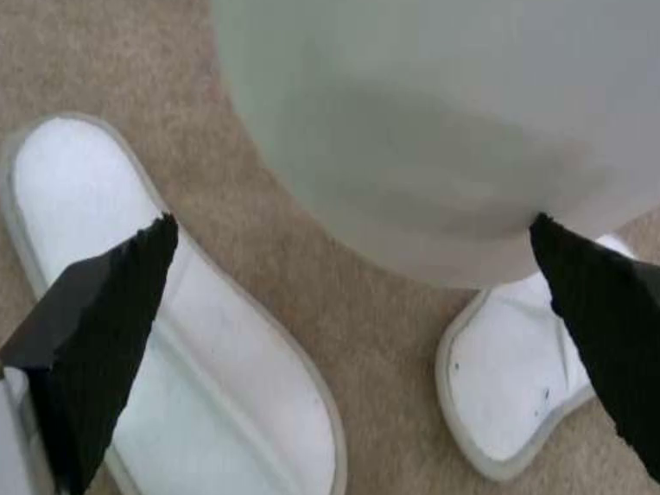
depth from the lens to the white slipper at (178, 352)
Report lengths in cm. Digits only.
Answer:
24.9
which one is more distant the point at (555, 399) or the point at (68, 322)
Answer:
point at (555, 399)
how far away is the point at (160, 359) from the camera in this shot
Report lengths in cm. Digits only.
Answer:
24.4
